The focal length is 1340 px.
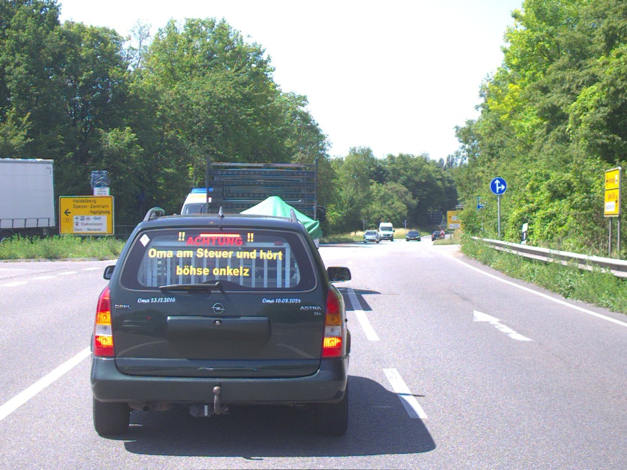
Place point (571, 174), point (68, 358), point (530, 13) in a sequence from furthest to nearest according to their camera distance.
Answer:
point (530, 13)
point (571, 174)
point (68, 358)

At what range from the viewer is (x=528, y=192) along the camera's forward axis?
48.4 m

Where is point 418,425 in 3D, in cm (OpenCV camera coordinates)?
(71, 129, 915)

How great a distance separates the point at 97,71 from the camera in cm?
7812

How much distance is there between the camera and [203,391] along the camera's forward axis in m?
7.85

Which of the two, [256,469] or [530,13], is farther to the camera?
[530,13]

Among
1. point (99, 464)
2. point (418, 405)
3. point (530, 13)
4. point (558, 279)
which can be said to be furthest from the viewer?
point (530, 13)

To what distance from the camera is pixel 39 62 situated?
69.4 metres

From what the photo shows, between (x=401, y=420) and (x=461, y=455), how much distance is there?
1.29 metres

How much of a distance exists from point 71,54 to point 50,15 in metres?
2.37

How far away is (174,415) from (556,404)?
3559 millimetres

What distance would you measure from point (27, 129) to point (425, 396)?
58569mm

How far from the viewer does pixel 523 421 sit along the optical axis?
9.60 m

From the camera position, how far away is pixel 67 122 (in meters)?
72.1

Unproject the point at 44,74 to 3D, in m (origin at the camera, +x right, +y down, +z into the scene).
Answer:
(-13.70, -8.12, 68.12)

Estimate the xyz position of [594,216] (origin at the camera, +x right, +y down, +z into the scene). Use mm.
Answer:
(7500, -486, 35995)

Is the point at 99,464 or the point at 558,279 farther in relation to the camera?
the point at 558,279

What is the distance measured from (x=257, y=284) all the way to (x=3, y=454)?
6.24 feet

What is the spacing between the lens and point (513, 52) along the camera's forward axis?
54.6m

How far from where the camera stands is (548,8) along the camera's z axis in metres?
54.3

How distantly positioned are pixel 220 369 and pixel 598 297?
634 inches

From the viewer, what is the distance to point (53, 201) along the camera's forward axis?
56857 millimetres

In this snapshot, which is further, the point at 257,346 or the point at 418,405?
the point at 418,405
